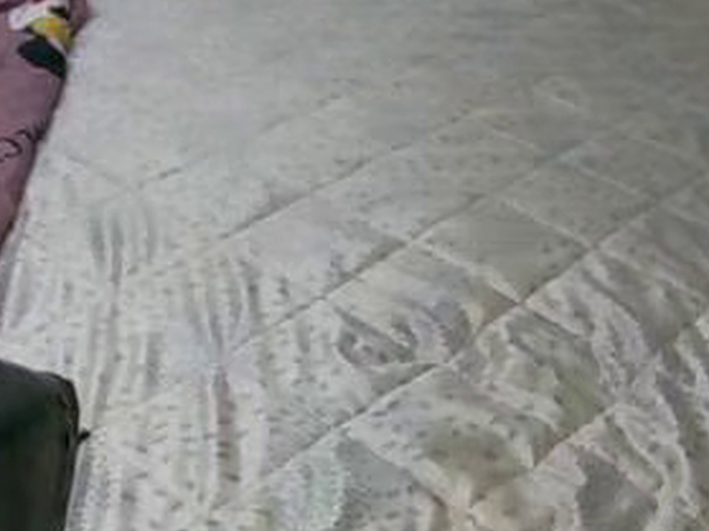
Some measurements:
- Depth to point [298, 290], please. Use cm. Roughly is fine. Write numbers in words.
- sixty-eight centimetres
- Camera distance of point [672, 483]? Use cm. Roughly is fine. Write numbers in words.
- fifty-seven centimetres
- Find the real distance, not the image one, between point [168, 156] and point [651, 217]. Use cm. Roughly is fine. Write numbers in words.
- thirty-seven centimetres
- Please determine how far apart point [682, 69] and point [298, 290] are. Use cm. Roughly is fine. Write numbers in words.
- fifty-three centimetres
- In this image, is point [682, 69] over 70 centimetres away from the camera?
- yes
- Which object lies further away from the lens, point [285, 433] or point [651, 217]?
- point [651, 217]
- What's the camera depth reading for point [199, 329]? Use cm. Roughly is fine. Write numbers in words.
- sixty-four centimetres
